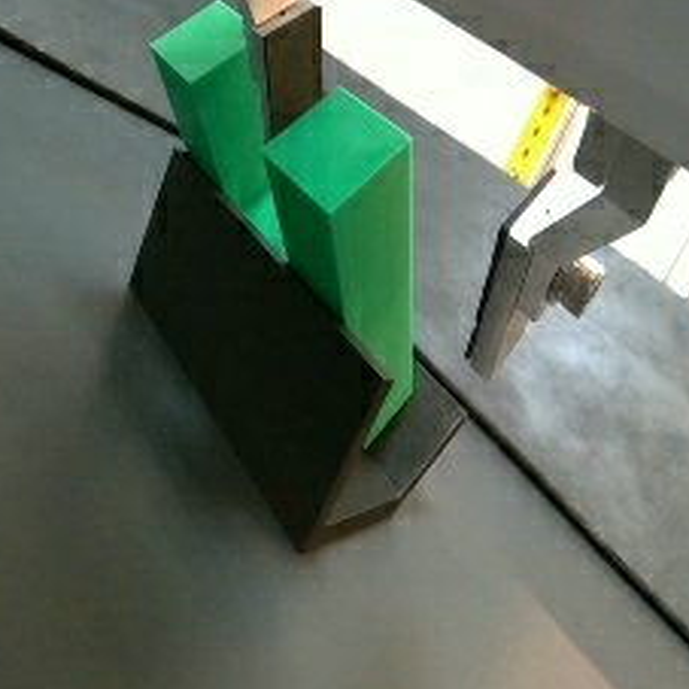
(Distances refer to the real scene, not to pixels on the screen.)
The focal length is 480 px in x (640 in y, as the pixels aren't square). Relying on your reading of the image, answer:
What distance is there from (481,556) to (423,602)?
57mm

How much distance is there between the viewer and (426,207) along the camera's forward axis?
460 mm

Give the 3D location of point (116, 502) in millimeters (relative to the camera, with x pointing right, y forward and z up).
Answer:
(-56, 119, -29)

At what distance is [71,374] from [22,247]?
62mm

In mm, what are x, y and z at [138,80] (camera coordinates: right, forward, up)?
(-196, 448, 188)

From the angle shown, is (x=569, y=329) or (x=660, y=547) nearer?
(x=660, y=547)

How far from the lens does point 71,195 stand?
0.766 ft

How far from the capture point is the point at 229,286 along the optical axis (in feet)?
0.545

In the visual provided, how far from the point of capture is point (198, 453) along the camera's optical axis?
0.150 m

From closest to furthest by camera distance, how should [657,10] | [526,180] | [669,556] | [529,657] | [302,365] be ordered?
[657,10], [302,365], [529,657], [669,556], [526,180]

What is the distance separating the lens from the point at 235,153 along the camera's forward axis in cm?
17.6

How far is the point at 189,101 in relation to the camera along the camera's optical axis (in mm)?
161

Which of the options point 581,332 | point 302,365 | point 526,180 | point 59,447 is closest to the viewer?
point 59,447

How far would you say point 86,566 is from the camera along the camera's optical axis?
102mm

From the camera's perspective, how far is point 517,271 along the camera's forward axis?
0.106 meters

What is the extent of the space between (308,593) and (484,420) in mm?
243

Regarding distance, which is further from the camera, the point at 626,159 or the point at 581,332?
the point at 581,332

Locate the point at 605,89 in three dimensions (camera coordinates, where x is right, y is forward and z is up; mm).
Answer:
(36, 63, 26)

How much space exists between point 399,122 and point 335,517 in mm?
438

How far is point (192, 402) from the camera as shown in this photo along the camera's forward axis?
0.168 m

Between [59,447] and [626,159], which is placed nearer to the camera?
[626,159]

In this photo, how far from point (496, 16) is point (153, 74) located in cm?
47.3

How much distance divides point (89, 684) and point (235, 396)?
83 millimetres
